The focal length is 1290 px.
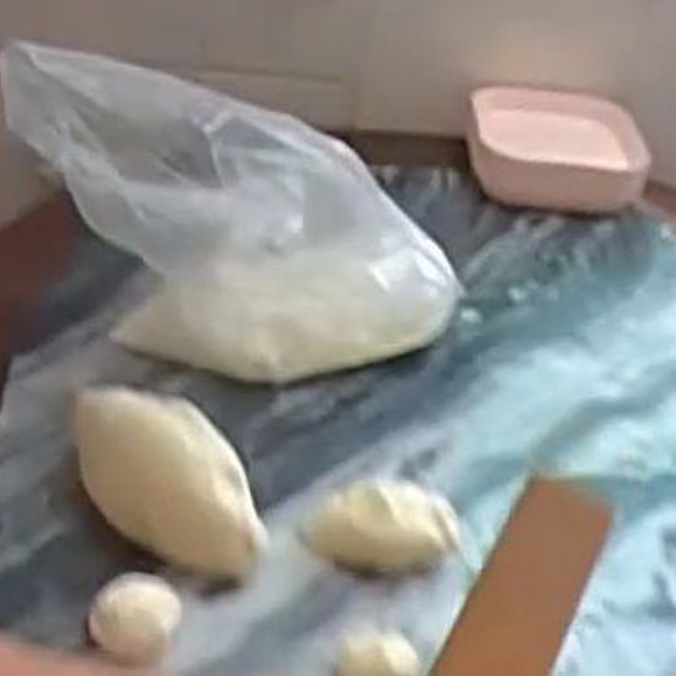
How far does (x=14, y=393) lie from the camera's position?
88.0 cm

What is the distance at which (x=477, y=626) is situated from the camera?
274 mm

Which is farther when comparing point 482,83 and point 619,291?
point 482,83

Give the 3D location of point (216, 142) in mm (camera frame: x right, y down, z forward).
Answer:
(-75, -119, 787)

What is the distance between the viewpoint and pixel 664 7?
132.0 centimetres

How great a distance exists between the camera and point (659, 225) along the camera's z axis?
3.943 ft

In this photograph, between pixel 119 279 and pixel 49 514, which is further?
pixel 119 279

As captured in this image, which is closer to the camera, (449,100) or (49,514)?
(49,514)

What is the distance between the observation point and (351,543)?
77.6 centimetres

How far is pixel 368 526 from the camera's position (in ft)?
2.529

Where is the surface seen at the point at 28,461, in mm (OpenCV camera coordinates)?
(-198, 79, 814)

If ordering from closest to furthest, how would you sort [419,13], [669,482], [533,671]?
1. [533,671]
2. [669,482]
3. [419,13]

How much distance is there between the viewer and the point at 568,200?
1229 mm

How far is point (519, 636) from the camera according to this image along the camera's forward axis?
0.272 metres

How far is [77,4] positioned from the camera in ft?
4.089

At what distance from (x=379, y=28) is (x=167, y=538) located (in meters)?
0.643

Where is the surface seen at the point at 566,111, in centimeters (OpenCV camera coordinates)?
(23.4, -23.3, 135.4)

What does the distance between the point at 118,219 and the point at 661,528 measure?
0.407 meters

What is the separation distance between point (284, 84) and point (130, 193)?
0.516 m

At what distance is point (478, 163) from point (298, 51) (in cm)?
20.9

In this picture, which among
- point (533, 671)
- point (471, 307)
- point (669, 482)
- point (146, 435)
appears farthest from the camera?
point (471, 307)

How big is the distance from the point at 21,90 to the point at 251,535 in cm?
35.6

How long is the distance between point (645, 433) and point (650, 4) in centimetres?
55.2
